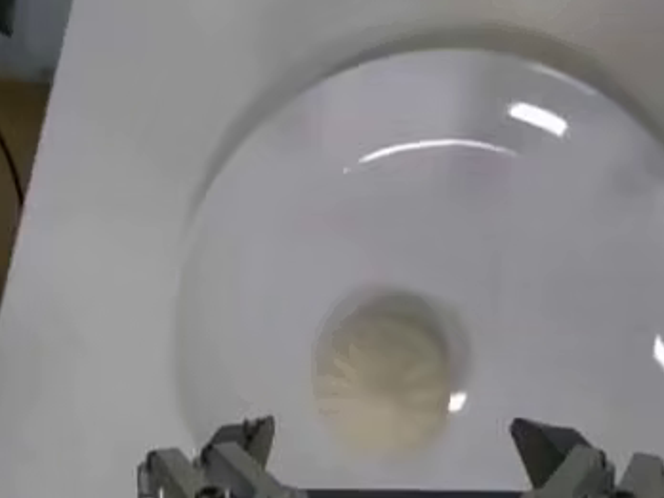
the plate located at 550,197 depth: 353 millimetres.
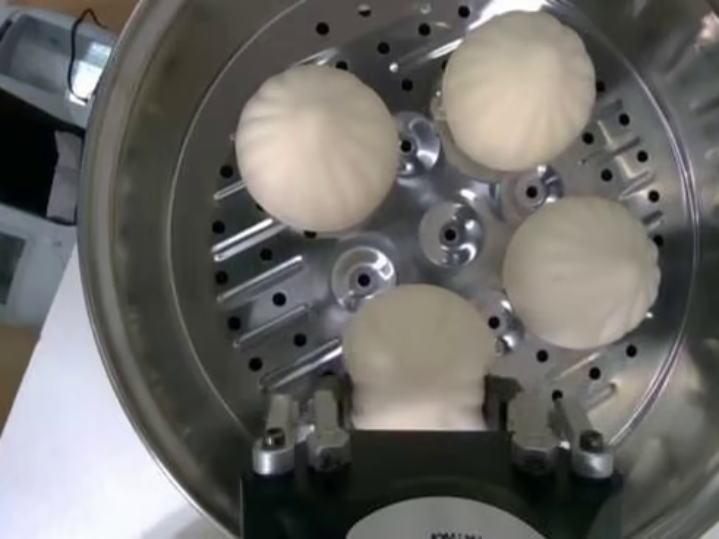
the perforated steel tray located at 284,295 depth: 241 millimetres.
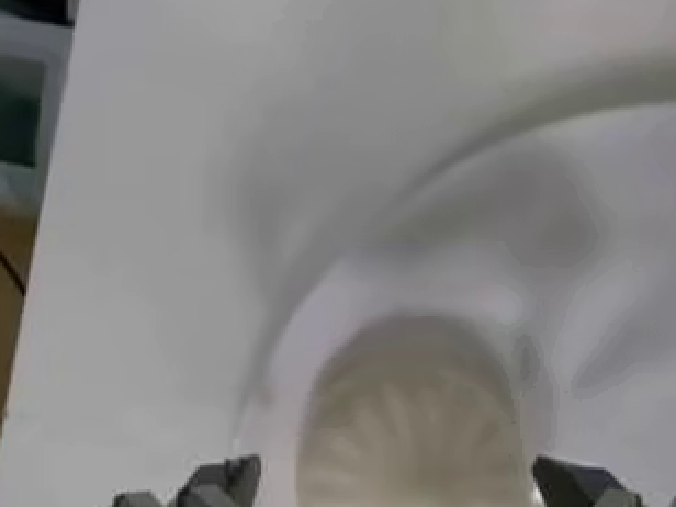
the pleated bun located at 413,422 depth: 218 millimetres.
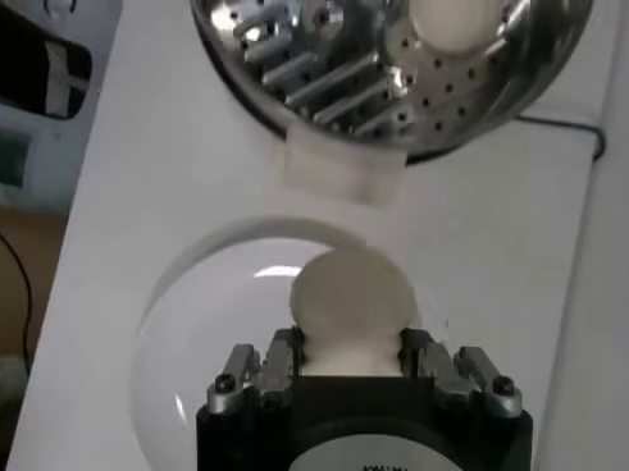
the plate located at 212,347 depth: 462 millimetres.
